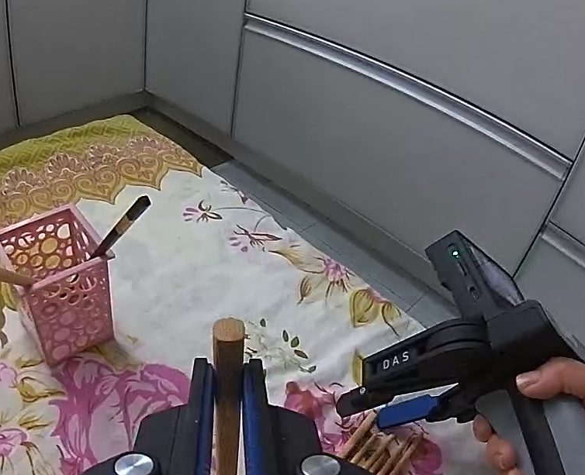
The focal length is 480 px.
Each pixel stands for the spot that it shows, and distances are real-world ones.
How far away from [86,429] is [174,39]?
1.092 meters

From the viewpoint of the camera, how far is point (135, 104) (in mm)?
1354

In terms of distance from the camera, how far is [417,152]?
84.6 centimetres

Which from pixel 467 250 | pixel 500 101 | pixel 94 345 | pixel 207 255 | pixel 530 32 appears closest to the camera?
pixel 467 250

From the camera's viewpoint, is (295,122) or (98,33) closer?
(295,122)

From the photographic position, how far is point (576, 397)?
0.726ft

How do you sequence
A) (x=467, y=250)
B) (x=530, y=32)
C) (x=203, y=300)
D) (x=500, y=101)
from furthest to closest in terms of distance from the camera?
(x=500, y=101)
(x=530, y=32)
(x=203, y=300)
(x=467, y=250)

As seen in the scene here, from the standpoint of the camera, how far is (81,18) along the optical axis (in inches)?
41.36

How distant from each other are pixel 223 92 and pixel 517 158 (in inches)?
28.01

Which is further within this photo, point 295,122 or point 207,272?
point 295,122

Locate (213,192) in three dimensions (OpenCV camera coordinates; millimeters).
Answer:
(-96, -56, 581)

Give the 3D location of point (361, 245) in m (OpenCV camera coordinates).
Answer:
(0.157, 0.017, 1.072)

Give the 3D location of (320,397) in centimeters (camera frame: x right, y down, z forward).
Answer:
(2.6, 13.2, 38.2)

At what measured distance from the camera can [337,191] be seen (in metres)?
1.017

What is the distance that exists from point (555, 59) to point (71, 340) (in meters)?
0.725

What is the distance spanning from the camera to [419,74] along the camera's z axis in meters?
0.779

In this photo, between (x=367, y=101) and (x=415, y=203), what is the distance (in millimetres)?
211

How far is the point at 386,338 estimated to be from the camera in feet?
1.462

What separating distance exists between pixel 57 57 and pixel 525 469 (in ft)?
4.126

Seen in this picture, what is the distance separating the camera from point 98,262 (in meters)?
0.328

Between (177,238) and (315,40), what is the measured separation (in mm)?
575

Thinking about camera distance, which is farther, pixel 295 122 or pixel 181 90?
pixel 181 90

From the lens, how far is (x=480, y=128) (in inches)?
29.30
